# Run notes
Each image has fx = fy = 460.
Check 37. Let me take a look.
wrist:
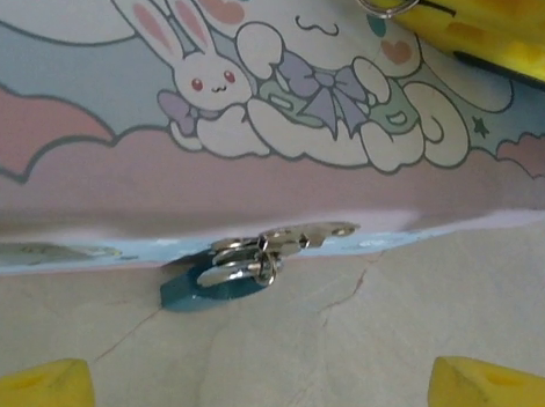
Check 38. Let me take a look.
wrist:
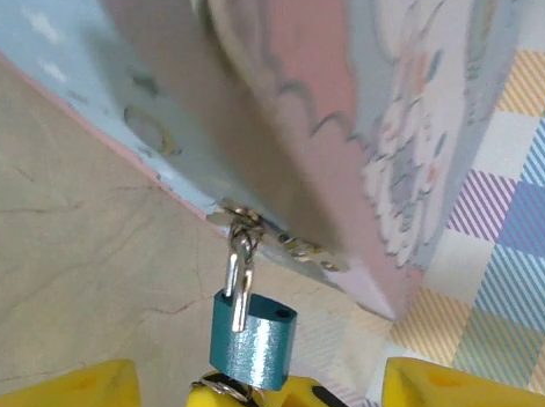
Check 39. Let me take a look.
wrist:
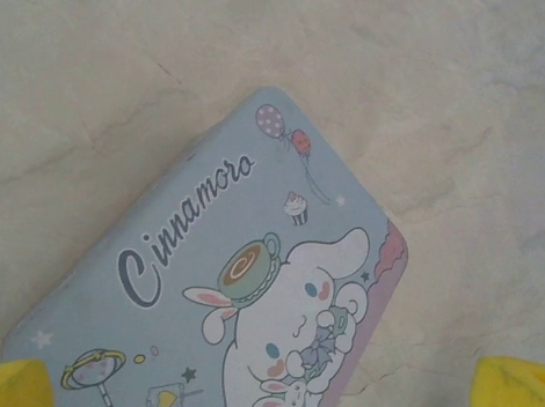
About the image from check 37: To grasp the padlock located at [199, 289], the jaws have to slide left.
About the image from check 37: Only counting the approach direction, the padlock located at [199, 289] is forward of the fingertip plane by 3 centimeters.
